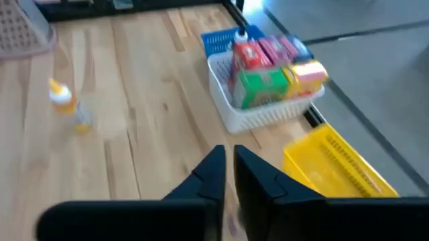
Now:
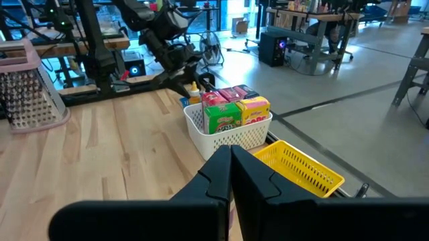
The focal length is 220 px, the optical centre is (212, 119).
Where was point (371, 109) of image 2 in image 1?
[403, 50]
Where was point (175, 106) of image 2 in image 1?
[192, 39]
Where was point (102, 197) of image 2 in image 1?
[106, 169]
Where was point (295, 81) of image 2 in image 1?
[326, 1]
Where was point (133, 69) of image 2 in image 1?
out of view
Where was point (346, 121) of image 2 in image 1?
[371, 61]
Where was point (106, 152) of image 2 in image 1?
[107, 103]
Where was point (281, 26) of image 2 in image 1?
out of view
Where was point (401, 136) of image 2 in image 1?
[423, 88]
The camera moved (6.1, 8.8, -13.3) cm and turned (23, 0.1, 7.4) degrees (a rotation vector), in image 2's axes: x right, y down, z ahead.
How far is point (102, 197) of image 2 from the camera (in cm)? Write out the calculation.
Same point in image 1: (106, 169)
Lens distortion: small
Corrected for the turn = (106, 169) rotated by (-23, -0.1, -7.4) degrees = (98, 296)
Disparity in y = 296 - 197 = 99 px
Pixels from centre = 296 - 119 = 177 px
Depth = (focal length * move down - pixels from centre * move ahead) / disparity = (220 * 8.8 - 177 * (-13.3)) / 99 = (1936 - (-2354.1)) / 99 = 4290.1 / 99 = 43.3 cm
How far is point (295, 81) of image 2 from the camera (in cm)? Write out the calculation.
Same point in image 1: (326, 1)
Lens distortion: small
Corrected for the turn = (326, 1) rotated by (-23, -0.1, -7.4) degrees = (302, 87)
Disparity in x = 302 - 295 = 7 px, too small to triangulate
Depth ≈ 306.1 cm
